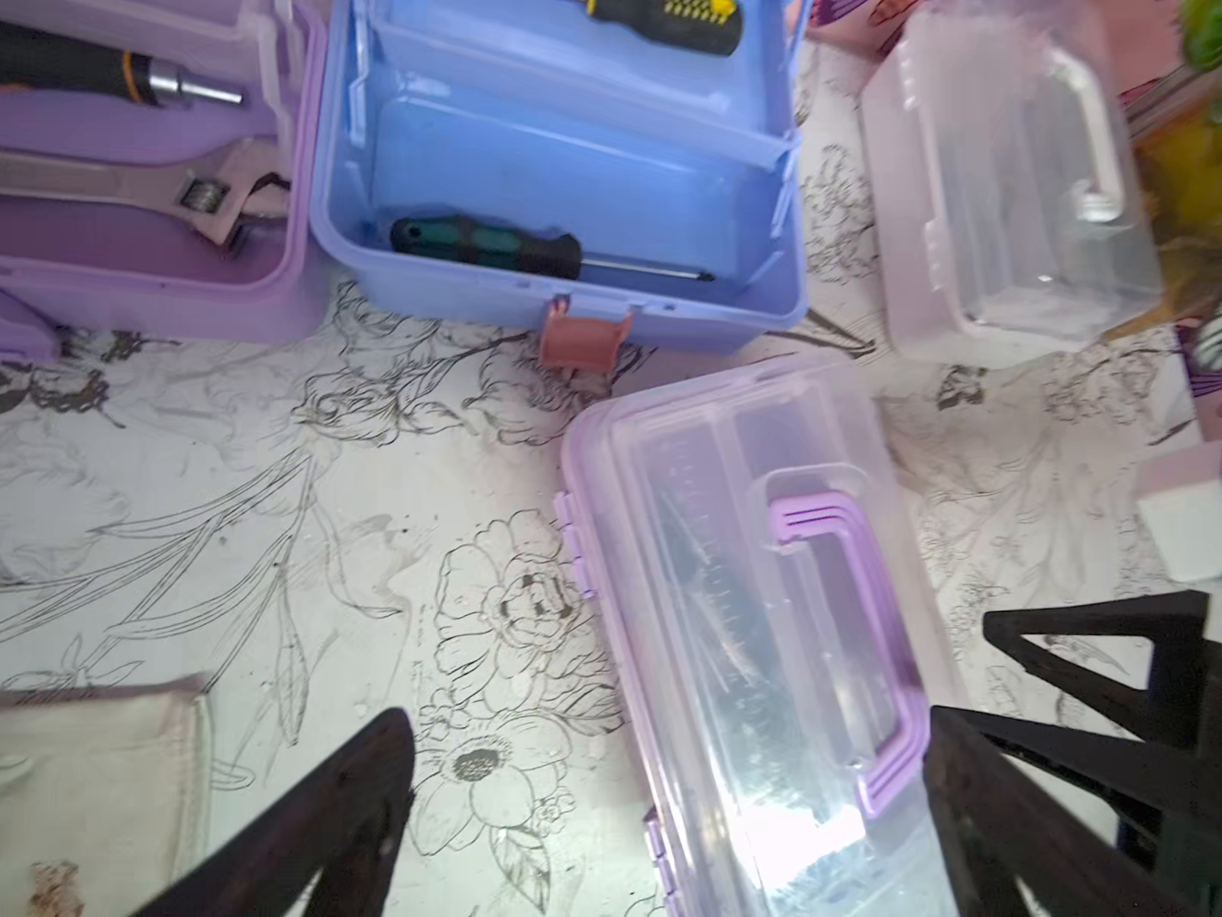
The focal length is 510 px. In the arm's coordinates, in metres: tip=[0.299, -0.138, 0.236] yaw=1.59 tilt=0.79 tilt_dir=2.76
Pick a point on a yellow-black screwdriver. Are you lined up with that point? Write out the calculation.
Yellow-black screwdriver: pixel (677, 33)
Going straight down, the gripper lands at: (535, 638)
Gap right in the image ~ 0.052 m
Gap up in the image ~ 0.325 m
Image right, in the arm's axes = (cos(yaw), sin(yaw)) = (cos(1.59), sin(1.59)) = (-0.019, 1.000)
Image up, in the arm's axes = (-sin(yaw), cos(yaw)) = (-1.000, -0.019)
Move = gap right * image right + gap up * image up = 0.052 * (-0.019, 1.000) + 0.325 * (-1.000, -0.019) = (-0.326, 0.046) m
Goal = tip + move = (0.299, -0.138) + (-0.326, 0.046) = (-0.027, -0.092) m
Distance to move = sqrt((-0.326)**2 + 0.046**2) = 0.329 m
Lined up (within 0.02 m)? 0.329 >= 0.02, so no
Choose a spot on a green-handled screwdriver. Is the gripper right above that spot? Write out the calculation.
Green-handled screwdriver: pixel (463, 240)
Going straight down, the gripper lands at: (535, 638)
Gap right in the image ~ -0.056 m
Gap up in the image ~ 0.207 m
Image right, in the arm's axes = (cos(yaw), sin(yaw)) = (cos(1.59), sin(1.59)) = (-0.019, 1.000)
Image up, in the arm's axes = (-sin(yaw), cos(yaw)) = (-1.000, -0.019)
Move = gap right * image right + gap up * image up = -0.056 * (-0.019, 1.000) + 0.207 * (-1.000, -0.019) = (-0.206, -0.060) m
Goal = tip + move = (0.299, -0.138) + (-0.206, -0.060) = (0.093, -0.198) m
Distance to move = sqrt((-0.206)**2 + (-0.060)**2) = 0.215 m
Lined up (within 0.02 m)? 0.215 >= 0.02, so no
